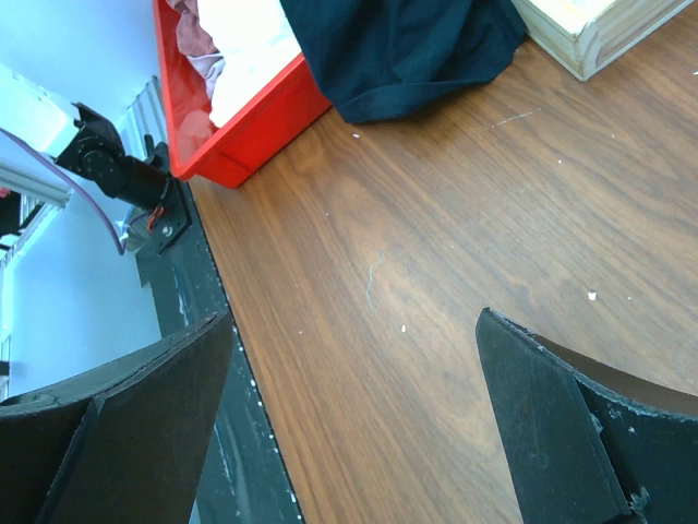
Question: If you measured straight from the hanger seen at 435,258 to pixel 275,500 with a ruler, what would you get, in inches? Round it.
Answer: Not in this picture

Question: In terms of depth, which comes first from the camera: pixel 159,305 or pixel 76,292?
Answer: Pixel 159,305

